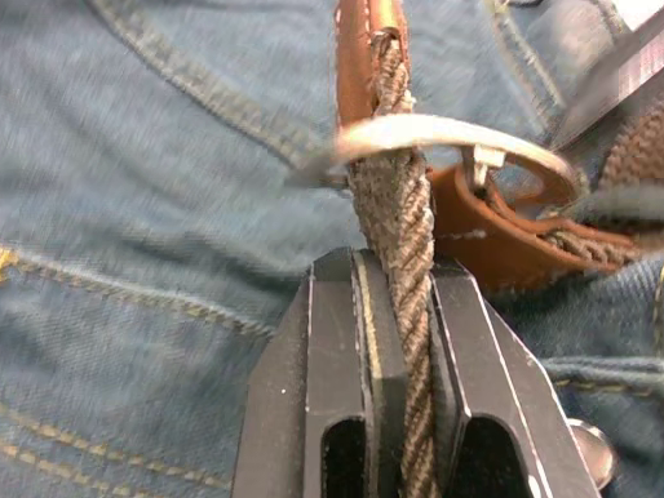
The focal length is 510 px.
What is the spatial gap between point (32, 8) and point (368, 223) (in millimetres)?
157

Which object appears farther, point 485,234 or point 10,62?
point 10,62

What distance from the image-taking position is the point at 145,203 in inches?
6.13

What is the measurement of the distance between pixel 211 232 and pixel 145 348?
1.55 inches

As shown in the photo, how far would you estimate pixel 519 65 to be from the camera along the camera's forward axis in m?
0.21

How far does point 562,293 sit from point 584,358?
0.043 feet

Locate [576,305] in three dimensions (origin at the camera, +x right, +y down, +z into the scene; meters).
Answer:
(0.046, 0.011, 0.095)

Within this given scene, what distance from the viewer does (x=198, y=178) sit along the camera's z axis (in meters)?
0.16

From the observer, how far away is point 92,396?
0.396 feet

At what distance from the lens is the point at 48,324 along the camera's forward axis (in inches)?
5.10

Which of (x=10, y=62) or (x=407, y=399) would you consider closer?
(x=407, y=399)

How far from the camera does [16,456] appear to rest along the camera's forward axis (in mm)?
114

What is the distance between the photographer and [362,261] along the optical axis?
7.7 cm

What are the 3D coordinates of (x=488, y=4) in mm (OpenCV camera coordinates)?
(71, -110, 228)

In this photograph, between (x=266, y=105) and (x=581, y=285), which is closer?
(x=581, y=285)

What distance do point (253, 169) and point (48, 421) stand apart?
92 millimetres

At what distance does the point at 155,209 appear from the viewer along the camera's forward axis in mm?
155

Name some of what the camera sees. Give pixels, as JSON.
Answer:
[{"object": "silver buckle", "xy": [454, 139]}]
